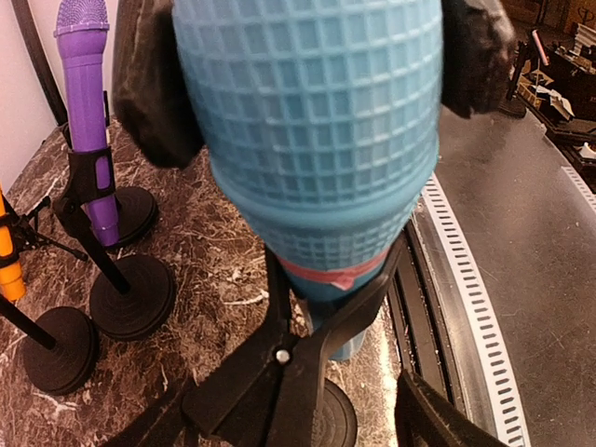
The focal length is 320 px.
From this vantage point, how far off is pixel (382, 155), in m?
0.041
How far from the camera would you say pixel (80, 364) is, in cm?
26.8
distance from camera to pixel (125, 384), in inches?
10.7
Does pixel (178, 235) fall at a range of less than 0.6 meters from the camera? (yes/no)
Yes
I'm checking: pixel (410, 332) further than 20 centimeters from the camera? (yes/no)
Yes
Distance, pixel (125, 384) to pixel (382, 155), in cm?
34.3
